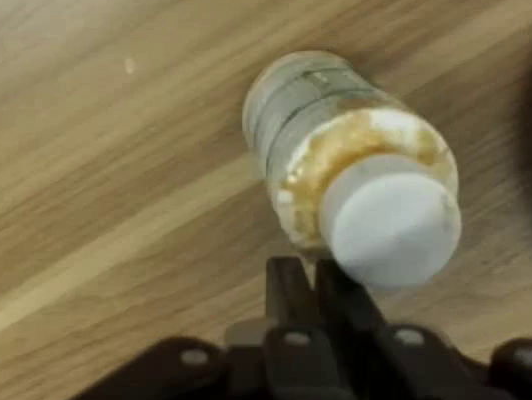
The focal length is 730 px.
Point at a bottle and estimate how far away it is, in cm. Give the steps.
Position in the image: (357, 166)
Endpoints: (296, 245), (401, 102)
Apparent span = sqrt((401 - 296)^2 + (245 - 102)^2) = 177 px
True span: about 3.9 cm
Depth = focal length * true span / apparent span = 730 * 3.9 / 177 = 16.1 cm
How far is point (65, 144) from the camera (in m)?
0.247
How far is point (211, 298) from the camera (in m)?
0.269
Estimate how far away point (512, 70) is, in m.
0.230
